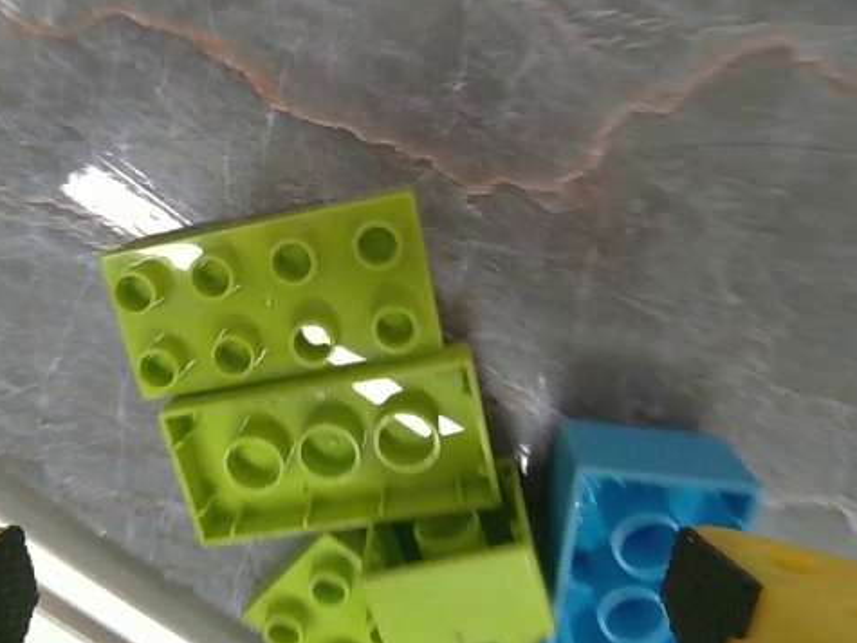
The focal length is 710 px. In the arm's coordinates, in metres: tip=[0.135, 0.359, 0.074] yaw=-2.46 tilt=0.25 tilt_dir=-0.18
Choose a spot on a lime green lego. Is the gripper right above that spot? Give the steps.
Lime green lego: at (275, 298)
Where the gripper would land: (385, 413)
Gap right in the picture: about -0.021 m
Gap up in the picture: about 0.021 m
Picture right, in the arm's axes = (cos(yaw), sin(yaw)) = (cos(-2.46), sin(-2.46)) = (-0.777, -0.630)
Picture up, in the arm's axes = (-sin(yaw), cos(yaw)) = (0.630, -0.777)
Move = gap right * picture right + gap up * picture up = -0.021 * (-0.777, -0.630) + 0.021 * (0.630, -0.777) = (0.030, -0.003) m
Target = tip + move = (0.135, 0.359) + (0.030, -0.003) = (0.165, 0.356) m
Length of the move = sqrt(0.030^2 + (-0.003)^2) = 0.030 m
Lined up (within 0.02 m)? 0.030 >= 0.02, so no
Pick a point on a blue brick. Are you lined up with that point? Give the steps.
Blue brick: at (632, 484)
Where the gripper would land: (385, 413)
Gap right in the picture: about 0.046 m
Gap up in the picture: about -0.009 m
Picture right, in the arm's axes = (cos(yaw), sin(yaw)) = (cos(-2.46), sin(-2.46)) = (-0.777, -0.630)
Picture up, in the arm's axes = (-sin(yaw), cos(yaw)) = (0.630, -0.777)
Move = gap right * picture right + gap up * picture up = 0.046 * (-0.777, -0.630) + (-0.009) * (0.630, -0.777) = (-0.041, -0.022) m
Target = tip + move = (0.135, 0.359) + (-0.041, -0.022) = (0.094, 0.337) m
Length of the move = sqrt((-0.041)^2 + (-0.022)^2) = 0.047 m
Lined up (within 0.02 m)? 0.047 >= 0.02, so no
